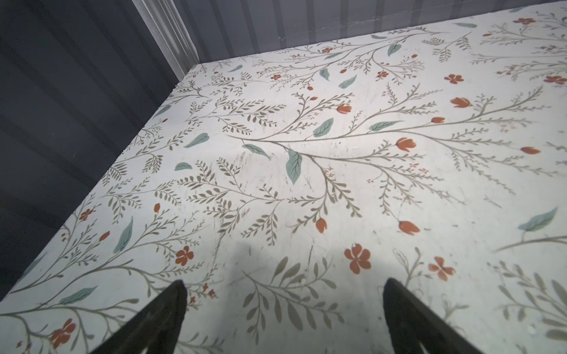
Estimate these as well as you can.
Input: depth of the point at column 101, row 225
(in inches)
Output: 7.6 in from the camera.
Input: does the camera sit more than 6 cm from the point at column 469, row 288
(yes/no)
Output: yes
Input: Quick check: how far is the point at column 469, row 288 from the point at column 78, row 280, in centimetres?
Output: I get 27.5 cm.
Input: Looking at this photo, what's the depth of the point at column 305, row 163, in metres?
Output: The depth is 0.185 m.
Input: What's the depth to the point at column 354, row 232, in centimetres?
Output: Approximately 13.8 cm.
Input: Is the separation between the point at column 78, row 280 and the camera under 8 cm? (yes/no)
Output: no
